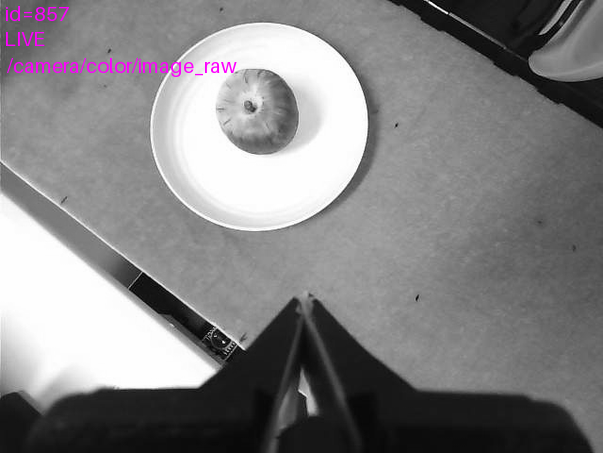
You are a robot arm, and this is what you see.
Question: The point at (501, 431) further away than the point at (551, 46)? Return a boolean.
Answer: false

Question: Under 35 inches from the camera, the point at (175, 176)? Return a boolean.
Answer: true

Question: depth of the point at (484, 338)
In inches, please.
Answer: It's about 14.9 inches away.

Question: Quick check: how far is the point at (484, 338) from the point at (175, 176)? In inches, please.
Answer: ~12.4 inches

